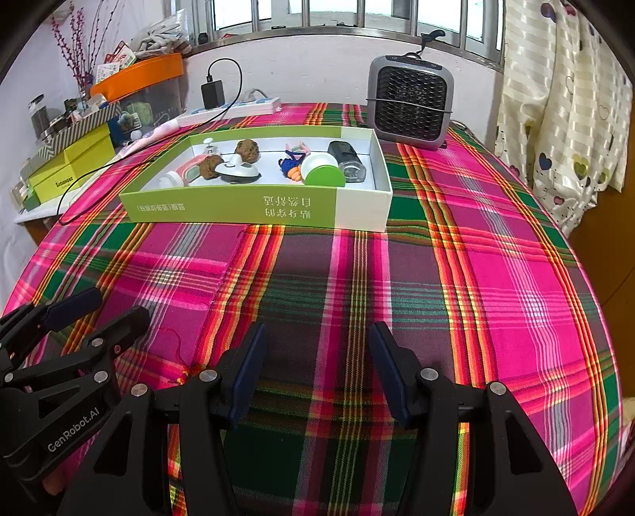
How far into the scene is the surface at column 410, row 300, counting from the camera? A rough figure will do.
14 cm
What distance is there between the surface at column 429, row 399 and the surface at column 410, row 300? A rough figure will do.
8 cm
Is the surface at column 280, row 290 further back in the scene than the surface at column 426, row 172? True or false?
false
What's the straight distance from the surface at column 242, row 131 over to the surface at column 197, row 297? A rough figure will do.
22 cm
